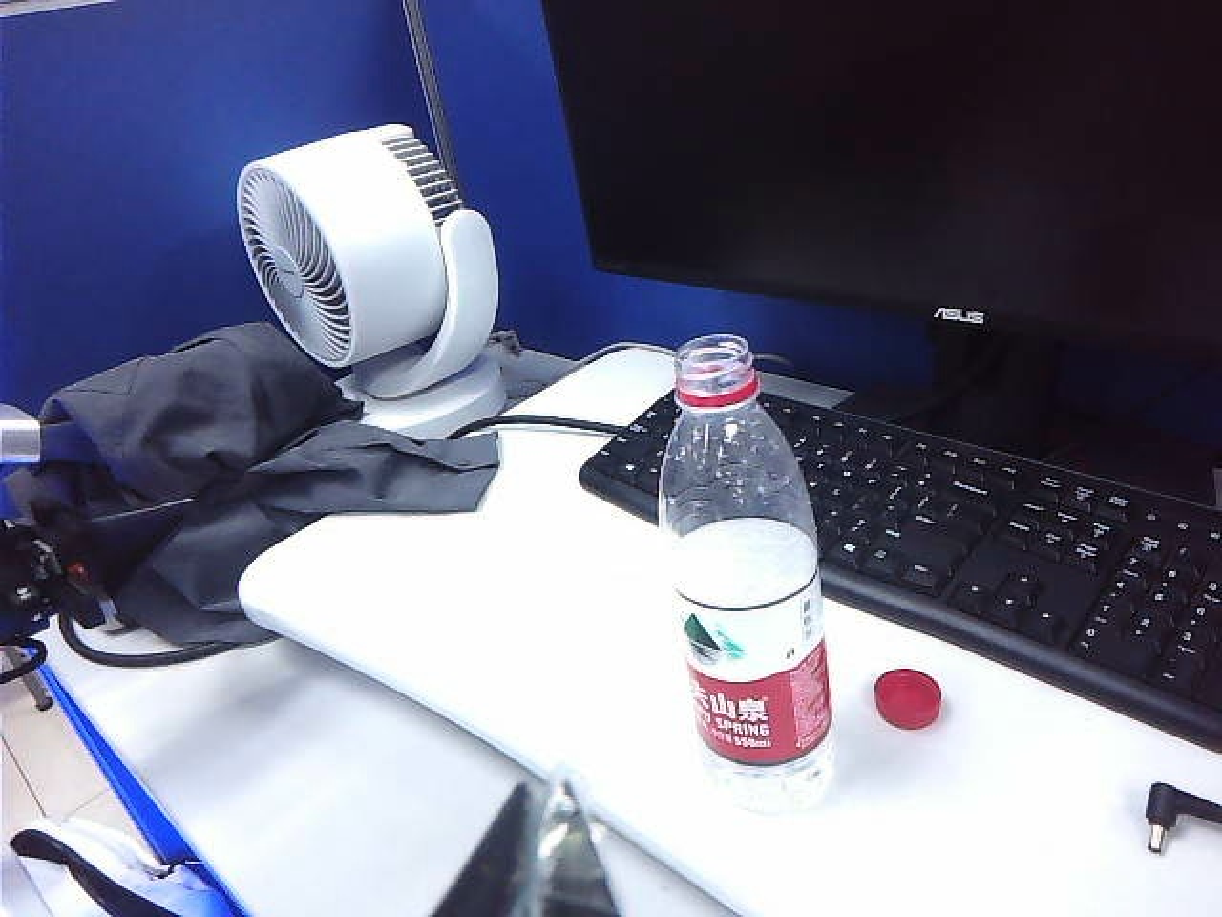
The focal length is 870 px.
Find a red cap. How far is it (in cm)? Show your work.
Location: (907, 696)
Edges: (875, 700), (942, 700)
Apparent size = 942 - 875 = 67 px
Real size ≈ 3.2 cm
Depth = focal length × real size / apparent size = 870 × 3.2 / 67 = 41.6 cm
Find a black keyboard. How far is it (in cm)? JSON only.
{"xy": [953, 524], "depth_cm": 52.8}
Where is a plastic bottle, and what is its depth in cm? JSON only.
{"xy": [743, 583], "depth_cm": 33.8}
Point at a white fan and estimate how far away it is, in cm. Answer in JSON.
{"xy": [373, 258], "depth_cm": 73.3}
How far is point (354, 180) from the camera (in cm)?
74.2
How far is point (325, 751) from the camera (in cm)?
53.0
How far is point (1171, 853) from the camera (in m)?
0.364
